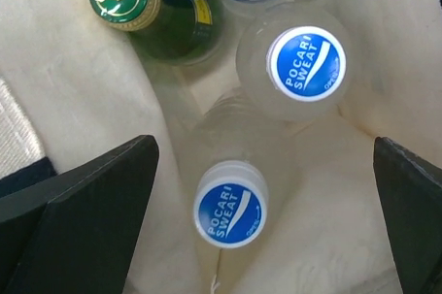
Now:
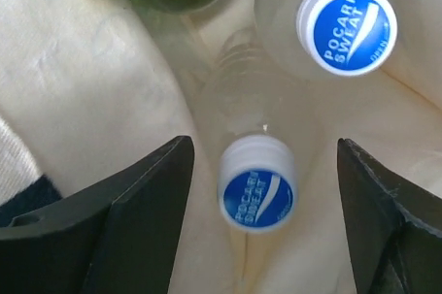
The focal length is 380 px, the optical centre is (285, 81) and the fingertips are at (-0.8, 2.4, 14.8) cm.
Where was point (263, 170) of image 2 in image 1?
[235, 185]
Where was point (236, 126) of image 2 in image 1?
[217, 155]
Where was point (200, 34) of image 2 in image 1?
[191, 90]
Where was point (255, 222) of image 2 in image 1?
[225, 236]
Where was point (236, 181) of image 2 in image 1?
[210, 195]
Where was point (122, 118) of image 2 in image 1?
[118, 125]
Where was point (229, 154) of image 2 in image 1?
[207, 175]
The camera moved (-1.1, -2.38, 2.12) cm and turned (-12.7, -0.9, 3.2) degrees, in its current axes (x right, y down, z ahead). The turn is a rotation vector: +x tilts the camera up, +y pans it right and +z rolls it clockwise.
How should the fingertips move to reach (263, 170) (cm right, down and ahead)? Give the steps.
In image 1: (235, 185)
Lens distortion: small
With the camera's turn undone = (235, 185) rotated by (12.7, 0.9, -3.2) degrees = (246, 101)
Disparity in y = 101 - 170 = -69 px
Pixels from centre = 101 - 81 = 20 px
Depth = (focal length * move down - pixels from centre * move ahead) / disparity = (380 * (-2.38) - 20 * 2.12) / (-69) = (-904.4 - 42.4) / (-69) = -946.8 / (-69) = 13.7 cm
Right of the camera = (x - centre x) * depth / focal length = (263 - 285) * 13.7 / 380 = -0.8 cm
Down from the camera = (y - centre y) * depth / focal length = (170 - 81) * 13.7 / 380 = 3.2 cm
From the fingertips = (right, down, depth) - fingertips = (-0.8, 3.2, 13.7) - (-0.8, 2.4, 14.8) = (0.0, 0.8, -1.1) cm
Would closing now pinch that exact spot? yes
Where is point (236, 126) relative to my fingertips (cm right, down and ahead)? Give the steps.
In image 1: (217, 155)
Lens distortion: small
With the camera's turn undone = (217, 155) rotated by (12.7, 0.9, -3.2) degrees = (226, 73)
Disparity in y = 73 - 126 = -53 px
Pixels from centre = 73 - 81 = -8 px
Depth = (focal length * move down - pixels from centre * move ahead) / disparity = (380 * (-2.38) - (-8) * 2.12) / (-53) = (-904.4 - (-16.96)) / (-53) = -887.44 / (-53) = 16.7 cm
Right of the camera = (x - centre x) * depth / focal length = (236 - 285) * 16.7 / 380 = -2.2 cm
Down from the camera = (y - centre y) * depth / focal length = (126 - 81) * 16.7 / 380 = 2.0 cm
From the fingertips = (right, down, depth) - fingertips = (-2.2, 2.0, 16.7) - (-0.8, 2.4, 14.8) = (-1.4, -0.4, 1.9) cm
Would closing now pinch that exact spot? no
